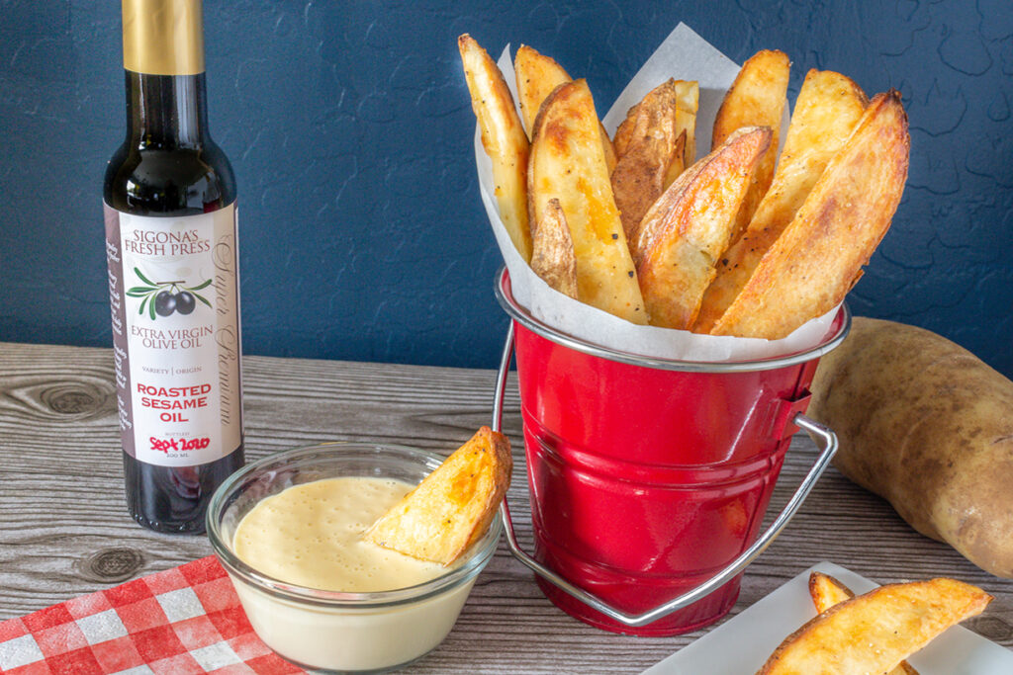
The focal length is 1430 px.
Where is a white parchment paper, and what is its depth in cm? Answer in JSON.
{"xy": [591, 318], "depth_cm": 49.3}
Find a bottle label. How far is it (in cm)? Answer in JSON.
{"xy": [176, 335], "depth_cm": 54.1}
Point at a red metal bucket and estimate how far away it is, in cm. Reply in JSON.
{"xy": [651, 471], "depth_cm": 51.8}
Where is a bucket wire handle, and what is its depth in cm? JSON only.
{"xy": [702, 588], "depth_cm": 51.9}
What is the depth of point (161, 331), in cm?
54.0
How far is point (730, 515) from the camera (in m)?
0.533
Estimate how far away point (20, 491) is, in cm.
59.9
